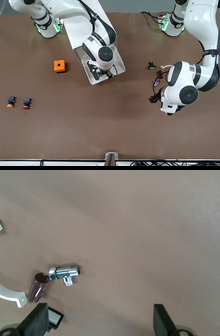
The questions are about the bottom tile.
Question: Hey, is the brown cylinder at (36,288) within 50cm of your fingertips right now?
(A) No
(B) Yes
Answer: (B) Yes

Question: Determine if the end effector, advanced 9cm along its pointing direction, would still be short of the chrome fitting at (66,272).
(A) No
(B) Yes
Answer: (B) Yes

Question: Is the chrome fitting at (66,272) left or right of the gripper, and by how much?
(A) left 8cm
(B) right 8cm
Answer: (A) left 8cm

